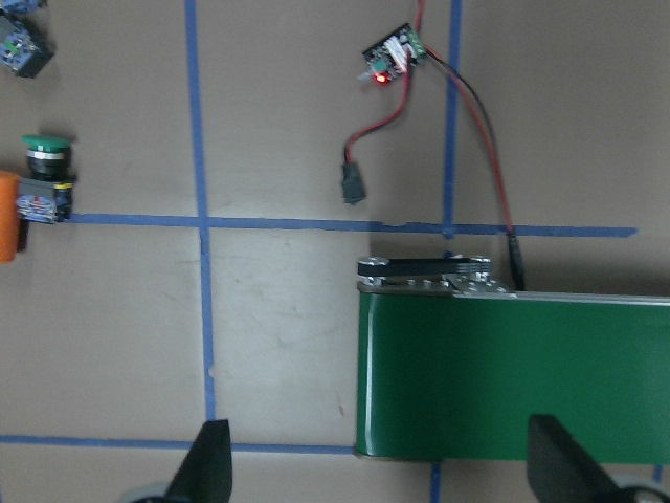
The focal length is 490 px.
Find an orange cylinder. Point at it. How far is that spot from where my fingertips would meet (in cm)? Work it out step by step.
Where the fingertips would meet: pixel (375, 427), depth ≈ 16.0 cm
Orange cylinder: pixel (7, 178), depth ≈ 43.7 cm
Forward = object depth - fingertip depth = 43.7 - 16.0 = 27.7 cm
Right of the fingertips ≈ -31.1 cm
Down from the fingertips ≈ -12.5 cm
Straight-line distance = sqrt(forward^2 + right^2 + down^2) = sqrt(27.7^2 + (-31.1)^2 + (-12.5)^2) = 43.5 cm
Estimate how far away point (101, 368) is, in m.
0.506
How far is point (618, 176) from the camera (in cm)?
46.6
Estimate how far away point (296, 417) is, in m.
0.514
